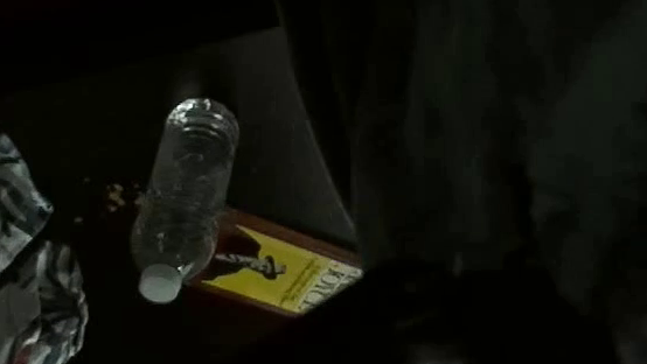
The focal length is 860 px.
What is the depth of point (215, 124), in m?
0.74
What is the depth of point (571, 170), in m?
0.16
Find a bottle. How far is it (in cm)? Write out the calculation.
Location: (172, 242)
Opposite edges: (146, 190), (220, 211)
Size in pixels = sqrt((220 - 146)^2 + (211 - 190)^2) = 77 px
Real size: about 6.3 cm
Depth = focal length * real size / size in pixels = 860 * 6.3 / 77 = 70.4 cm
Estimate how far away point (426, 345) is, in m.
0.12
